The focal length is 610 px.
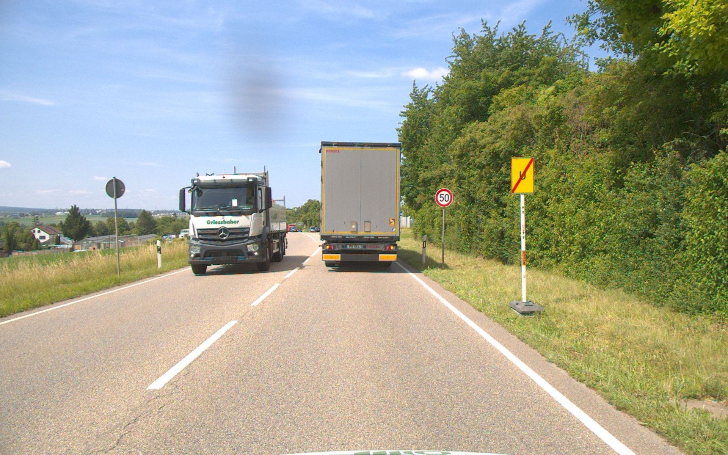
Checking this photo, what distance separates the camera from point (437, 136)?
134ft

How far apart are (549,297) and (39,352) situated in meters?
8.70

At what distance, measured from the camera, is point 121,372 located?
6.46 m

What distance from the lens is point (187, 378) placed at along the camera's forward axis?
20.2 feet

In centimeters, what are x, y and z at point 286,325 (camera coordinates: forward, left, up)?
(932, 126, -148)

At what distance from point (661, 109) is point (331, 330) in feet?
34.7

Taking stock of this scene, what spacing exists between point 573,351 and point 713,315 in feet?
9.72

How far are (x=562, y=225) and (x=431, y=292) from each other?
4.49 metres

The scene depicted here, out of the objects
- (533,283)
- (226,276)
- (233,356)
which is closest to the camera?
(233,356)

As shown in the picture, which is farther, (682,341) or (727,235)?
(727,235)

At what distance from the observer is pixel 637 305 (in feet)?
33.6

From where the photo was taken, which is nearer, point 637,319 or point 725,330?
point 725,330

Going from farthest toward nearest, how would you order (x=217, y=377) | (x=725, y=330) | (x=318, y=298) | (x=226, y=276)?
1. (x=226, y=276)
2. (x=318, y=298)
3. (x=725, y=330)
4. (x=217, y=377)

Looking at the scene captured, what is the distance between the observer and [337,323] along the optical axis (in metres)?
9.47

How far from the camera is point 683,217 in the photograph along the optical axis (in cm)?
1067

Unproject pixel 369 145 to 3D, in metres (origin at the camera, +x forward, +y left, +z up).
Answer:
(18.86, 0.03, 2.29)

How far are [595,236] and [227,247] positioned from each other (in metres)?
11.7

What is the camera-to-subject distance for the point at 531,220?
59.8 feet

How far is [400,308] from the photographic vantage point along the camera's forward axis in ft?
36.9

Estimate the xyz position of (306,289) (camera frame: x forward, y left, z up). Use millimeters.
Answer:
(14413, 1481, -1478)

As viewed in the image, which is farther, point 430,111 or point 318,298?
point 430,111

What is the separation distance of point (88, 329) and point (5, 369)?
8.53 ft

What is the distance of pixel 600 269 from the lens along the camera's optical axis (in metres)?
12.7
